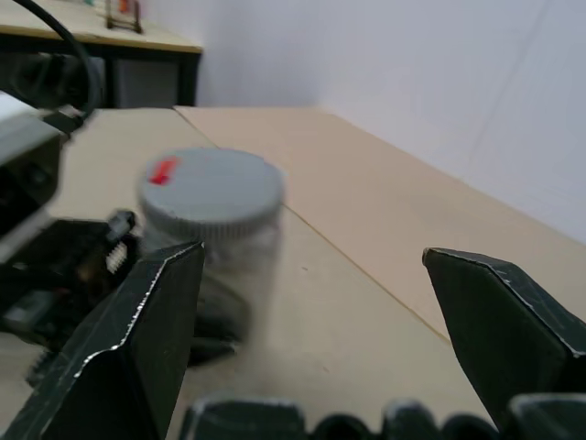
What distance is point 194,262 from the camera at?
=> ~3.6 inches
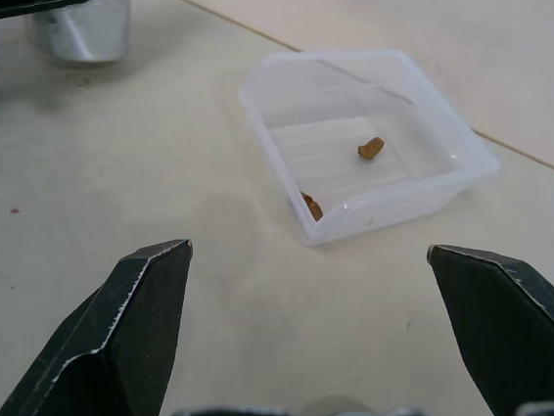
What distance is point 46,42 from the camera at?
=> ~8.4 inches
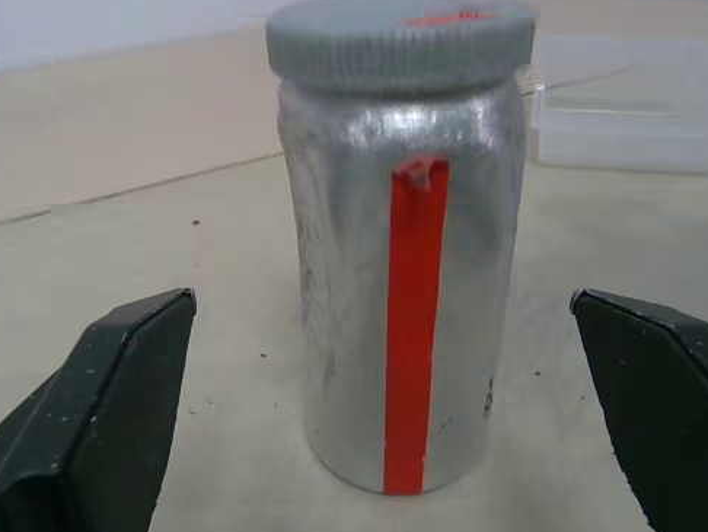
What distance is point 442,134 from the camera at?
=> ~3.5 inches
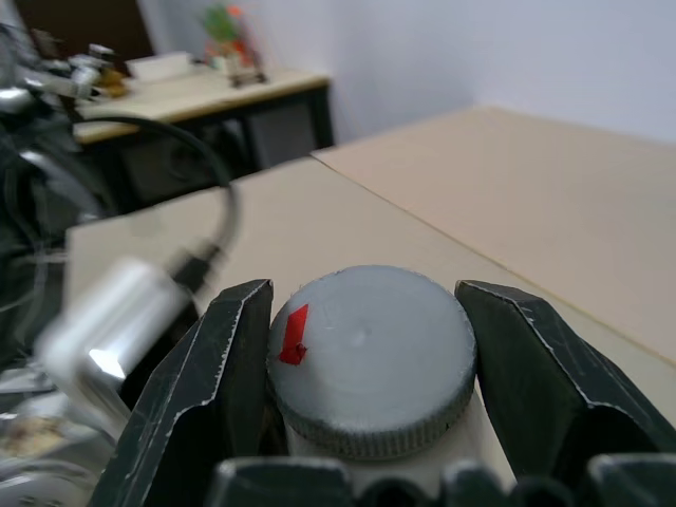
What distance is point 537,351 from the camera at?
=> ~2.6 inches
